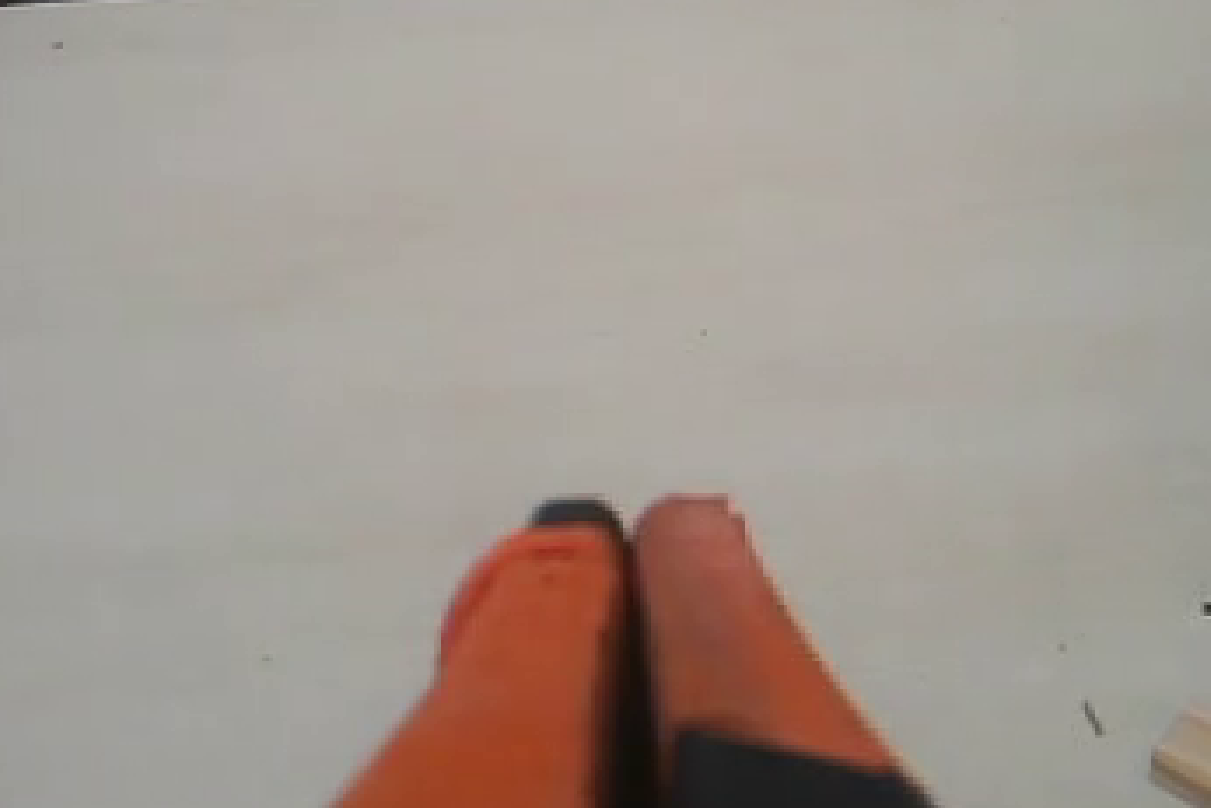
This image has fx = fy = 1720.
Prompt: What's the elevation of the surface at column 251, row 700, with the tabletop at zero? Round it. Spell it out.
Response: zero centimetres

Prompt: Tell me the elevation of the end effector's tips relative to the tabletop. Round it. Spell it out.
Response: nineteen centimetres

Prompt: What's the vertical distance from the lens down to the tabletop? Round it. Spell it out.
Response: twenty-seven centimetres

